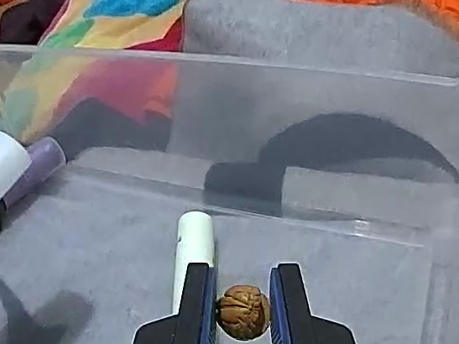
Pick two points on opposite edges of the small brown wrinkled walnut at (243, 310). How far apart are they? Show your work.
Physical span ≈ 1.4 cm
Edges: (243, 284), (243, 341)
Span in the image = 341 - 284 = 57 px
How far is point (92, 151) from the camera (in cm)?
26.5
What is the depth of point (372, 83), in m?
0.18
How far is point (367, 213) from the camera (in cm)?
22.2
